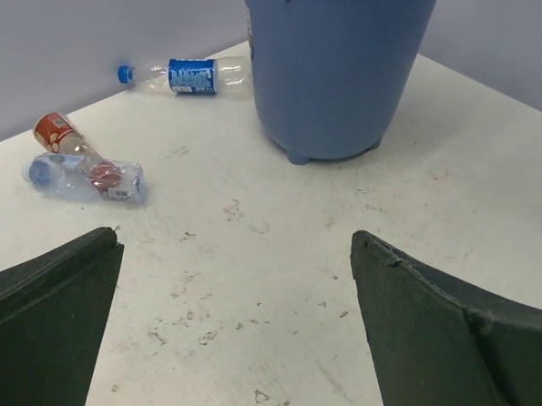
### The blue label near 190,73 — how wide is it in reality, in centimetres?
5.2

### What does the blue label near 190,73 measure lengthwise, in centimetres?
7.7

